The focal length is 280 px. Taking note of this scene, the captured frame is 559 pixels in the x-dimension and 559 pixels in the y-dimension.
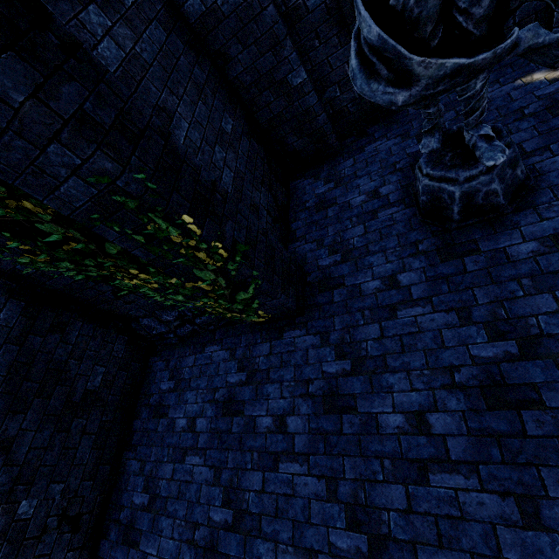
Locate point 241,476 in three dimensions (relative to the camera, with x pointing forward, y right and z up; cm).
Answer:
(324, -44, -228)

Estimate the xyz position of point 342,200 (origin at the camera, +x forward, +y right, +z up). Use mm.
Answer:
(4410, 999, 1247)

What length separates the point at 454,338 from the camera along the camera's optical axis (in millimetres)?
2717

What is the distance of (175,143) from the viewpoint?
246cm

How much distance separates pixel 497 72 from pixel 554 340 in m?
3.83

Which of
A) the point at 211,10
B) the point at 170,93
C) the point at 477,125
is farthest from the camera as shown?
the point at 211,10

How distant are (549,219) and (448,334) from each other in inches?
58.8

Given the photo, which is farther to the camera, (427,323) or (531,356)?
(427,323)

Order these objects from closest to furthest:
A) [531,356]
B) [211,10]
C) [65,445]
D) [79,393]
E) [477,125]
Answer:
[531,356], [477,125], [211,10], [65,445], [79,393]

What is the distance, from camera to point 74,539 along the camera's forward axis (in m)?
3.72

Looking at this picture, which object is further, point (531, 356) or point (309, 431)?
point (309, 431)

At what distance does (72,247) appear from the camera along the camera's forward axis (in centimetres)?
272

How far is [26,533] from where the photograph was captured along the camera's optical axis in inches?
132

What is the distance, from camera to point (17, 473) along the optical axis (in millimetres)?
3422

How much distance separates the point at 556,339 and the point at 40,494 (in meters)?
5.91

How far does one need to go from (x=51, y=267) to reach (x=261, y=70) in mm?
3726

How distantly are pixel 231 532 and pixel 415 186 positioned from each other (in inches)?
178

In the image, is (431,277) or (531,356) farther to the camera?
(431,277)

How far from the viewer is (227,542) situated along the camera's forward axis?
2.99 metres

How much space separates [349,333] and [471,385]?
1.25 meters

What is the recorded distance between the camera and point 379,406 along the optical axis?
280 cm

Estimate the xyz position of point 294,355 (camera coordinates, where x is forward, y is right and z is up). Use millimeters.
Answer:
(3598, 197, -972)

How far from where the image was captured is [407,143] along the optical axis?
4219 millimetres
